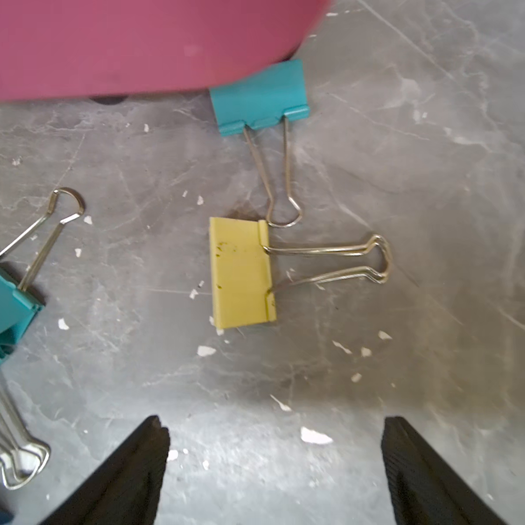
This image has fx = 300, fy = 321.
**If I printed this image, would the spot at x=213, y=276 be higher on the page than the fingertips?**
Yes.

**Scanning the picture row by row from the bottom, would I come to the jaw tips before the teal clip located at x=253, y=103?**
Yes.

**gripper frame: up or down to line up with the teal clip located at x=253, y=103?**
Shift up.

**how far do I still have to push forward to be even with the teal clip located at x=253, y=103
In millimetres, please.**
Approximately 116 mm.

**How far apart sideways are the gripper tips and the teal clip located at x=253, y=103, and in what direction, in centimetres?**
About 1.0 cm to the left, I think.

